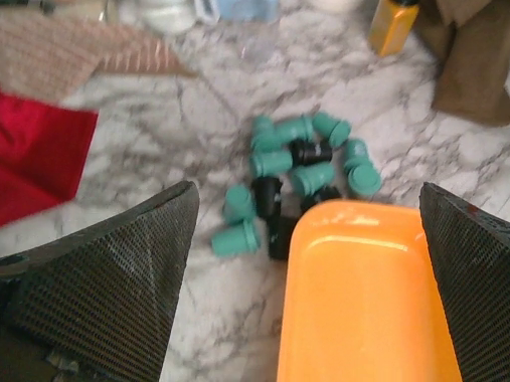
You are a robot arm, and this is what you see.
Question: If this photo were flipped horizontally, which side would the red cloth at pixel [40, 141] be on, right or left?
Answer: right

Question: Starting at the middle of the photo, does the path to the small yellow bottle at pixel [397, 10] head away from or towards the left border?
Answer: away from

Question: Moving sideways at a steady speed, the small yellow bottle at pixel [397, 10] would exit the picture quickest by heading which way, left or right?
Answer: right

